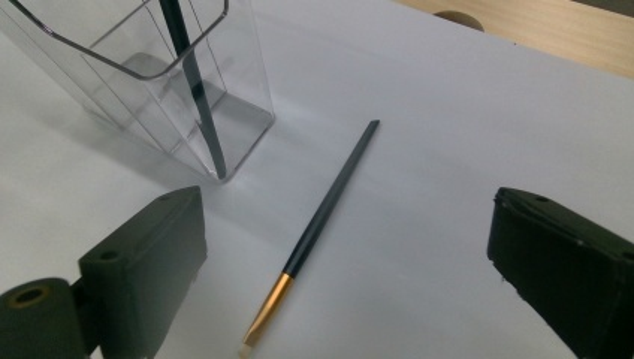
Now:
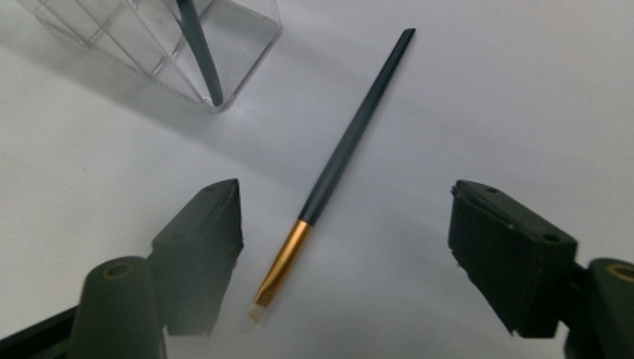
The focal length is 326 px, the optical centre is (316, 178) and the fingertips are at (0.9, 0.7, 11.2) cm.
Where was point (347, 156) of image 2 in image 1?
[325, 218]
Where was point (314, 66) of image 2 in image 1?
[300, 148]
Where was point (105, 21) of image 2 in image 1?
[136, 111]
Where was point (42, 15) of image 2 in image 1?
[88, 105]
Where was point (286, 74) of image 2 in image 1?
[278, 154]
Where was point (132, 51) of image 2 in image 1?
[155, 135]
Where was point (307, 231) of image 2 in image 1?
[289, 282]
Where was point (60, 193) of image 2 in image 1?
[85, 249]
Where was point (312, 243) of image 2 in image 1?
[294, 293]
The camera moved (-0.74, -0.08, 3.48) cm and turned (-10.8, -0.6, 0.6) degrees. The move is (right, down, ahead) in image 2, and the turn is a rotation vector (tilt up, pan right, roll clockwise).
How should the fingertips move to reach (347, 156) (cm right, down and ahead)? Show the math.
In image 1: (325, 218)
Lens distortion: small
With the camera's turn undone = (325, 218) rotated by (10.8, 0.6, -0.6) degrees = (328, 156)
Parallax in x = 328 − 347 = -19 px
Pixels from centre = 328 − 316 = 12 px
Depth = (focal length × move right − pixels from centre × move ahead) ÷ parallax = (326 × (-0.74) − 12 × 3.48) ÷ (-19) = (-241.24 − 41.76) ÷ (-19) = -283 ÷ (-19) = 14.9 cm
Right of the camera = (x − centre x) × depth ÷ focal length = (347 − 316) × 14.9 ÷ 326 = 1.4 cm
Down from the camera = (y − centre y) × depth ÷ focal length = (156 − 178) × 14.9 ÷ 326 = -1.0 cm
From the fingertips = (right, down, depth) − fingertips = (1.4, -1.0, 14.9) − (0.9, 0.7, 11.2) = (0.5, -1.7, 3.7) cm
If I closed now, would that point be between the fingertips? no
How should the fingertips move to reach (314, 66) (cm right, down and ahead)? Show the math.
In image 1: (300, 148)
Lens distortion: small
With the camera's turn undone = (300, 148) rotated by (10.8, 0.6, -0.6) degrees = (302, 84)
Parallax in y = 84 − 66 = 18 px
Pixels from centre = 84 − 178 = -94 px
Depth = (focal length × move down − pixels from centre × move ahead) ÷ parallax = (326 × (-0.08) − (-94) × 3.48) ÷ 18 = (-26.08 − (-327.12)) ÷ 18 = 301.04 ÷ 18 = 16.7 cm
Right of the camera = (x − centre x) × depth ÷ focal length = (314 − 316) × 16.7 ÷ 326 = -0.1 cm
Down from the camera = (y − centre y) × depth ÷ focal length = (66 − 178) × 16.7 ÷ 326 = -5.7 cm
From the fingertips = (right, down, depth) − fingertips = (-0.1, -5.7, 16.7) − (0.9, 0.7, 11.2) = (-1.0, -6.4, 5.5) cm
If I closed now, would that point be between the fingertips? no
